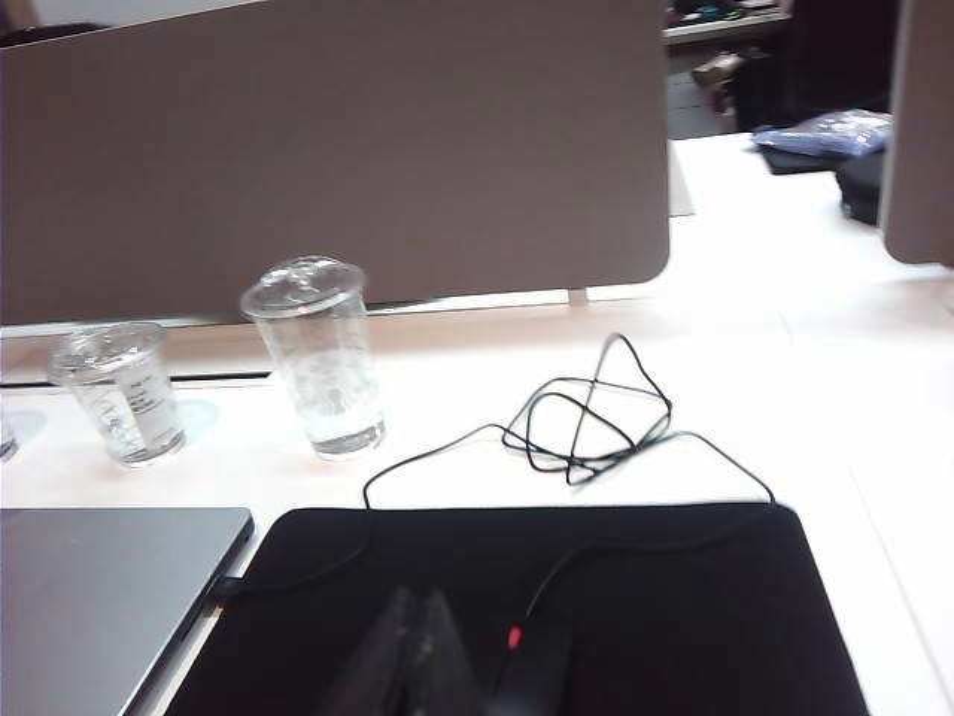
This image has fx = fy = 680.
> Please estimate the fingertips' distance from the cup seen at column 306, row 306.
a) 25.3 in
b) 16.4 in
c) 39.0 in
b
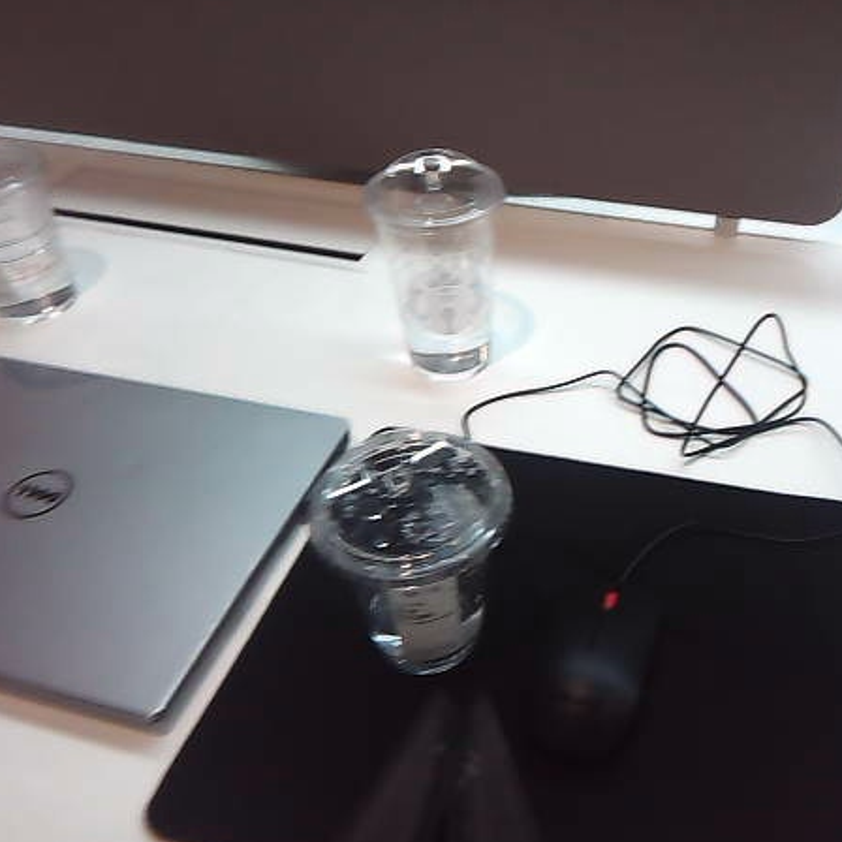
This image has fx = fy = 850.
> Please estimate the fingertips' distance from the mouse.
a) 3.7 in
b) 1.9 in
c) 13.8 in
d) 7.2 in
c
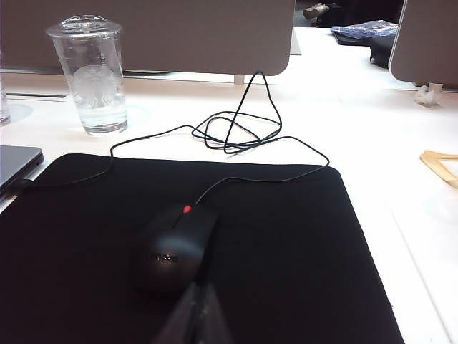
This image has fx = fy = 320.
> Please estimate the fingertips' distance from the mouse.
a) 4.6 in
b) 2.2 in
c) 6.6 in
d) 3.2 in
c
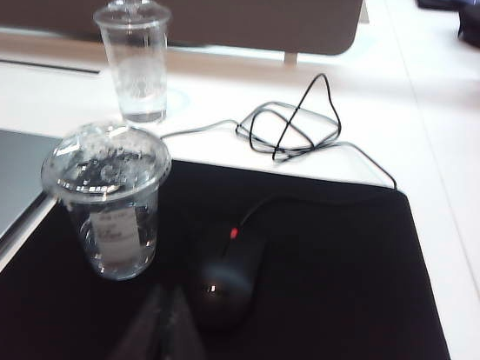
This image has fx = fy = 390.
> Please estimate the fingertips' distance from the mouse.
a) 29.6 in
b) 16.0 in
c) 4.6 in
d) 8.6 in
d
